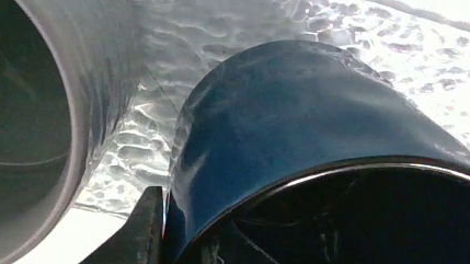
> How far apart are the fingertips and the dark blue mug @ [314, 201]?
57 mm
